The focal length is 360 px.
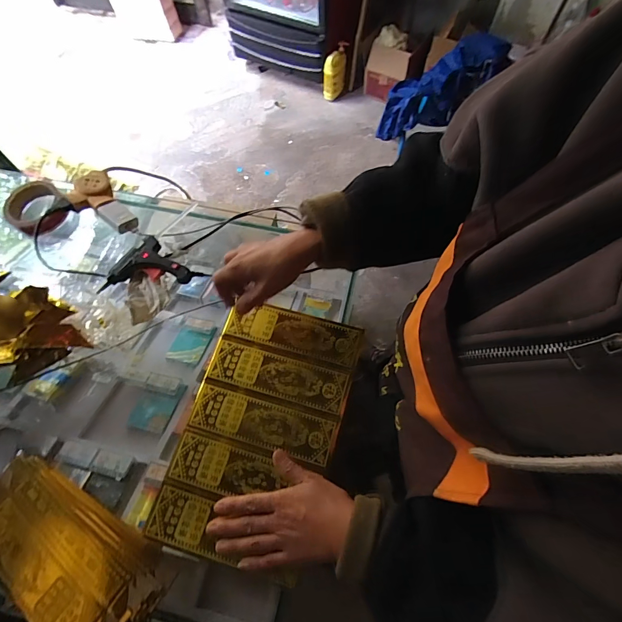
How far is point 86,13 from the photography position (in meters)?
2.046

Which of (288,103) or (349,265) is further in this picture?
(288,103)

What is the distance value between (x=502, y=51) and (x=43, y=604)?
1.752 meters

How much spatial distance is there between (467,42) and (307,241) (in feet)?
4.312

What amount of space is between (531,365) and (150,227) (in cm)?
89.1

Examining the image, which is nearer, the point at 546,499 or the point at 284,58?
the point at 546,499

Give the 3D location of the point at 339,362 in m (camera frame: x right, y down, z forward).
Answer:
(0.039, 0.071, 0.500)

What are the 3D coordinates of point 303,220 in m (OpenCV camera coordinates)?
(-0.008, -0.104, 0.414)

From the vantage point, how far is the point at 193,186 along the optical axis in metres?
1.666

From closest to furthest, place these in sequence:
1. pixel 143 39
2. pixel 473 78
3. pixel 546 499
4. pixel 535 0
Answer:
1. pixel 546 499
2. pixel 473 78
3. pixel 535 0
4. pixel 143 39

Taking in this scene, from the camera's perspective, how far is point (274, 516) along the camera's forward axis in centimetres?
41.2

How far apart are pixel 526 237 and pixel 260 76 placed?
2038 mm

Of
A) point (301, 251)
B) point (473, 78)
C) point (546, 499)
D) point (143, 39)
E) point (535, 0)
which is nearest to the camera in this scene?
point (546, 499)

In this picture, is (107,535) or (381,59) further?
(381,59)

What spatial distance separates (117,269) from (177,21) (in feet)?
6.696

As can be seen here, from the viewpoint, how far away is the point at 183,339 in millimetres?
698

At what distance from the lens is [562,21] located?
1.332m

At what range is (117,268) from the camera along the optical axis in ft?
1.869

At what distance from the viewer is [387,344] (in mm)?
1385

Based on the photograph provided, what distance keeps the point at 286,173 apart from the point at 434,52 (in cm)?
78.6

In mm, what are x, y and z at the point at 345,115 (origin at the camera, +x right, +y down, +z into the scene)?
(172, -979, 1809)

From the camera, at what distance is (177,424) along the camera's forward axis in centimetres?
59.1

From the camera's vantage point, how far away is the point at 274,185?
165.9cm
